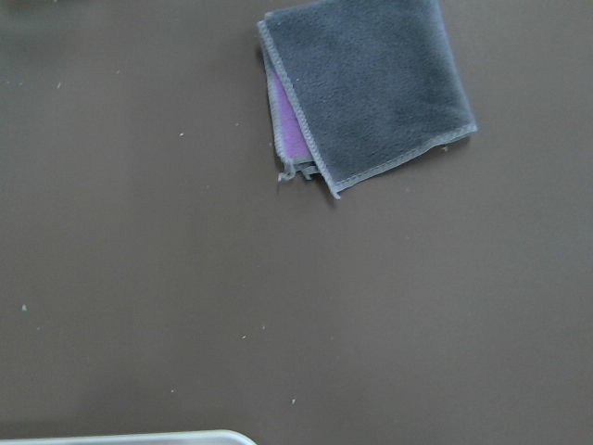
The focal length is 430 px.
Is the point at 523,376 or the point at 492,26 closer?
the point at 523,376

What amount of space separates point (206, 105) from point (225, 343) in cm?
17.1

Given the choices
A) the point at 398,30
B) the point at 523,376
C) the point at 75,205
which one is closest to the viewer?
the point at 523,376

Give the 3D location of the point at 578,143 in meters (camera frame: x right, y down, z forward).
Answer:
(0.183, -0.051, 0.279)

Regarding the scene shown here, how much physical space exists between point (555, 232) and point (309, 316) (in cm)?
16.8

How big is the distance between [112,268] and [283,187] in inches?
5.39

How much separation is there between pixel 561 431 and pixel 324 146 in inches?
9.13

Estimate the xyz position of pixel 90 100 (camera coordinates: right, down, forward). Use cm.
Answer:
(-15.8, -9.2, 32.7)

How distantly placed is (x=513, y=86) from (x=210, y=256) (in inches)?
9.33

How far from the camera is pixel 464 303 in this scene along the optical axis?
0.277m

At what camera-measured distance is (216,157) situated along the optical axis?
1.014 ft

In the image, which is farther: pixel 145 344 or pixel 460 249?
pixel 145 344

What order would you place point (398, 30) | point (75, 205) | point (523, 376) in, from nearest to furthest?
point (523, 376) → point (398, 30) → point (75, 205)

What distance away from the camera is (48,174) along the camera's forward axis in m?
0.325

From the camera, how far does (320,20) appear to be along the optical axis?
0.297 meters

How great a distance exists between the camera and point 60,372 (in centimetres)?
30.7

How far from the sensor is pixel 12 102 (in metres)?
0.335

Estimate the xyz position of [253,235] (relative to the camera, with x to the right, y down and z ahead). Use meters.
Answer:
(-0.031, 0.010, 0.300)

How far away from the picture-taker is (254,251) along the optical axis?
0.298 meters

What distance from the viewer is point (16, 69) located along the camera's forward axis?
33.8cm

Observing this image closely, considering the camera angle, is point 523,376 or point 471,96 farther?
point 471,96

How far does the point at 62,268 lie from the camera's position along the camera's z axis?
12.40 inches

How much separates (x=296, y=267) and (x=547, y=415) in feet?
0.595
